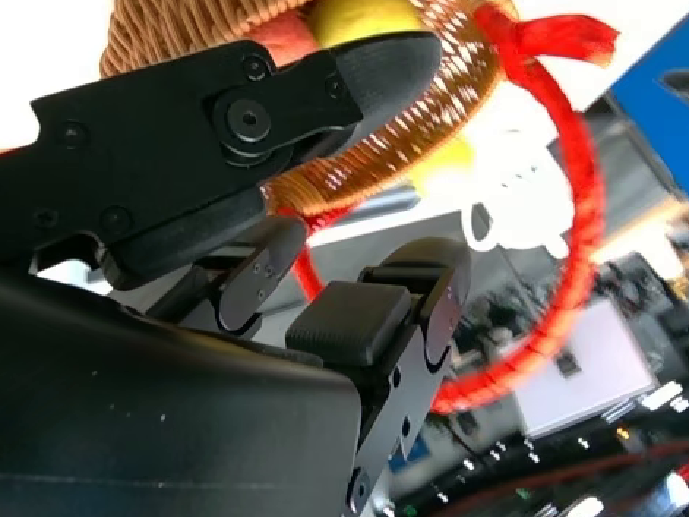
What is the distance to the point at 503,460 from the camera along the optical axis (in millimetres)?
3919

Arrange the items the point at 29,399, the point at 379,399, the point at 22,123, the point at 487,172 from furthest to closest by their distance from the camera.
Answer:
1. the point at 487,172
2. the point at 22,123
3. the point at 379,399
4. the point at 29,399

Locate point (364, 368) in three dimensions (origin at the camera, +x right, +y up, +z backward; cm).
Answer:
(0.4, -2.2, -11.6)

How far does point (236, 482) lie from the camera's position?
0.071 m

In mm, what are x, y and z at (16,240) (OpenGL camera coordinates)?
(-39, 2, -69)

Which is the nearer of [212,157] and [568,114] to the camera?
[212,157]

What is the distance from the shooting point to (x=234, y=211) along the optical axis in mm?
85

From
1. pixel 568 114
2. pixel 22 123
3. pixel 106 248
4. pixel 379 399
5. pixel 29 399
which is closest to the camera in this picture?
pixel 29 399

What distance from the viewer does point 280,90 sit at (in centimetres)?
8.5

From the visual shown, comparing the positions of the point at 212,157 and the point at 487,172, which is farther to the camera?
the point at 487,172

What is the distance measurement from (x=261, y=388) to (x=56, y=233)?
3.1cm

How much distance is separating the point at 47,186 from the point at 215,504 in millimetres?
43

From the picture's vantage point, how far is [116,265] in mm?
76

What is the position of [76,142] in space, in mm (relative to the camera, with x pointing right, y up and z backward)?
(-33, 14, -72)

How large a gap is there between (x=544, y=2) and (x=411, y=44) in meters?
0.350

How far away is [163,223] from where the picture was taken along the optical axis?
0.078m

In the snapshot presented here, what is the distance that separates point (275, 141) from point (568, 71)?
1.679 feet

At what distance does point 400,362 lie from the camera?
0.395ft

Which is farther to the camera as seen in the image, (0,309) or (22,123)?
(22,123)

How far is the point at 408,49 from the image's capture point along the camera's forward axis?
10.2 centimetres

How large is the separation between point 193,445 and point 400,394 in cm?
6.4

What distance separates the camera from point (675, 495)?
342.6 cm
